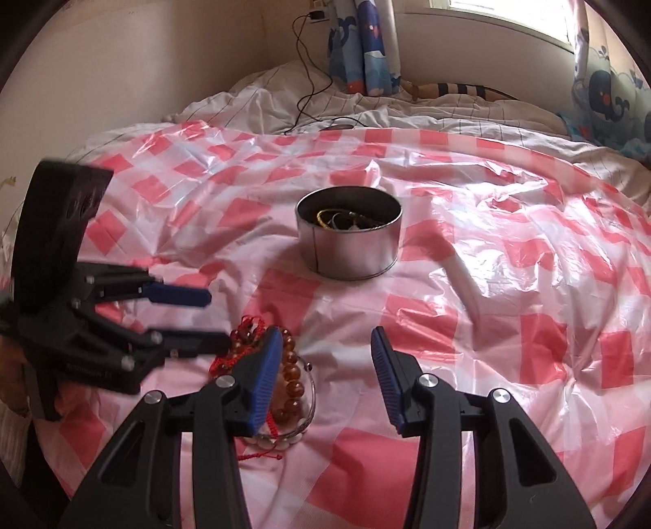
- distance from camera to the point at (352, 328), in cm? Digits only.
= 17.3
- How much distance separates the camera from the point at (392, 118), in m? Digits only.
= 0.582
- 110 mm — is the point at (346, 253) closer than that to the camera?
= No
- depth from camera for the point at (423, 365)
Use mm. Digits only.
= 144
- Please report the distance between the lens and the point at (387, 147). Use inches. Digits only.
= 15.4
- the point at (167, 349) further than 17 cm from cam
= No
